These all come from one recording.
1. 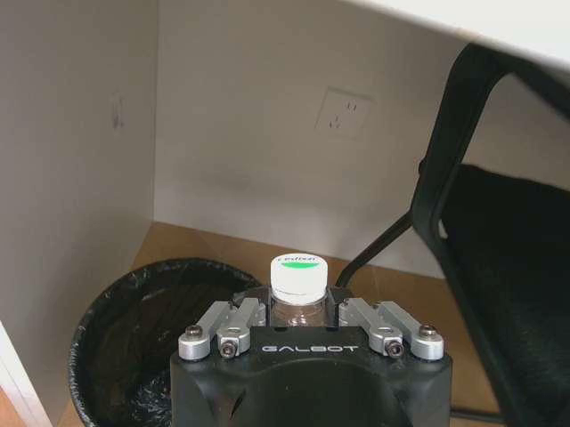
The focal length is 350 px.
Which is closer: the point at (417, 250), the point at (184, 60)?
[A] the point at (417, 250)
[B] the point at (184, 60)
[B]
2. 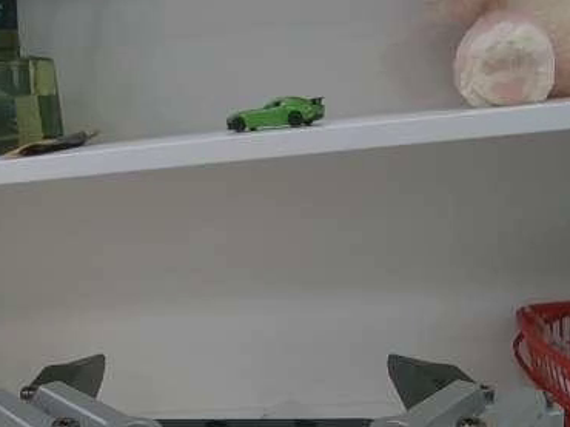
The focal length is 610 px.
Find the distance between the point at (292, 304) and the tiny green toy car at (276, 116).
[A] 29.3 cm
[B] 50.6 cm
[A]
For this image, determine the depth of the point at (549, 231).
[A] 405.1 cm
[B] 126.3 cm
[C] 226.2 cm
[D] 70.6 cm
[D]
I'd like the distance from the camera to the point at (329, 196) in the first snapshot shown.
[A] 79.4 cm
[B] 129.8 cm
[A]
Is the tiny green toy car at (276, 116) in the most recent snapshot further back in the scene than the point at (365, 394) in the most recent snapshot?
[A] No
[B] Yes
[A]
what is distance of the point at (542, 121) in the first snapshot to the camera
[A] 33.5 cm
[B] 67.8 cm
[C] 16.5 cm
[B]
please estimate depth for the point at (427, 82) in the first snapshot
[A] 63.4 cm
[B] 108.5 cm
[A]
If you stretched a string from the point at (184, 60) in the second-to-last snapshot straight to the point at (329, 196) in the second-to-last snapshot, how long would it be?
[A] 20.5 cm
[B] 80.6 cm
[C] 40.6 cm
[C]
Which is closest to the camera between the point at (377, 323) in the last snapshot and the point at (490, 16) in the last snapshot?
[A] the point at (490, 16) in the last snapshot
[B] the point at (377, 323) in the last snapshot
[A]
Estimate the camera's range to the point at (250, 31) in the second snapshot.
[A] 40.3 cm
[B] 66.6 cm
[B]
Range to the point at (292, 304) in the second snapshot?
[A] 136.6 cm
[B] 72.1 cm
[B]
